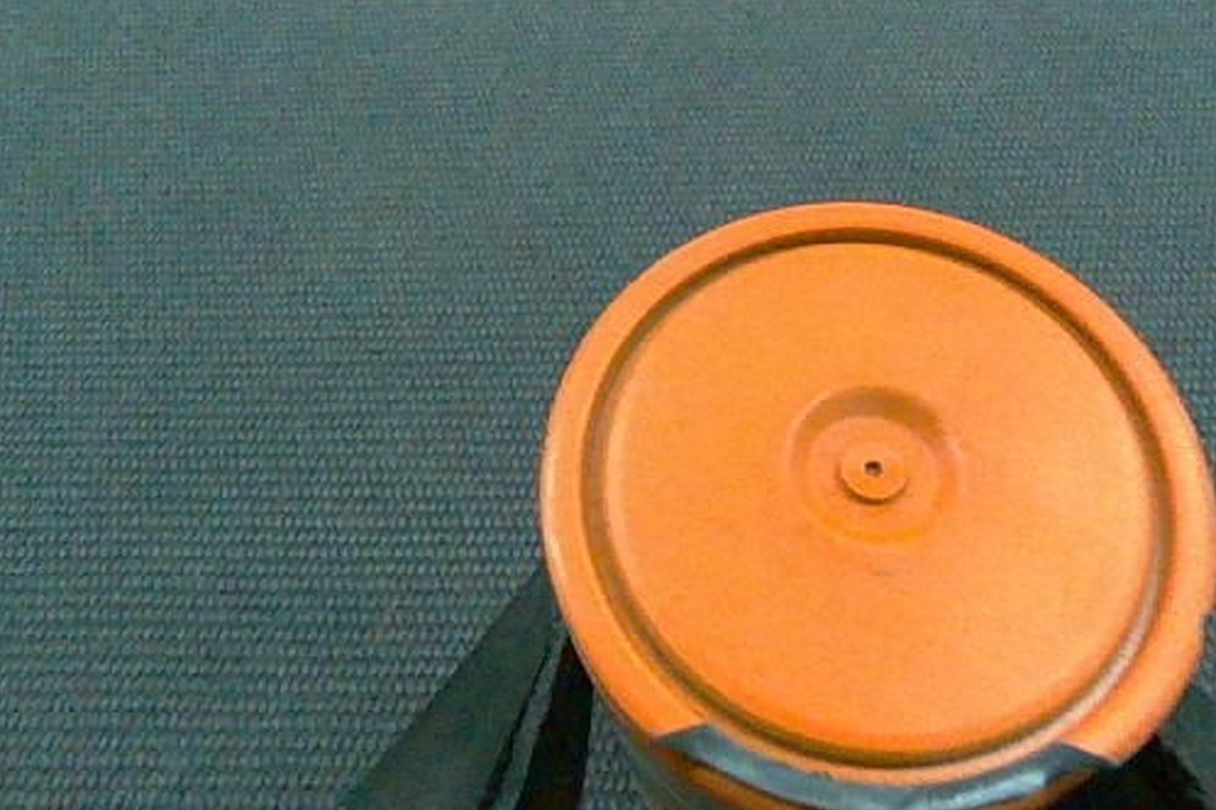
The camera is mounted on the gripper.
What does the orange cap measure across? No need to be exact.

about 45 millimetres

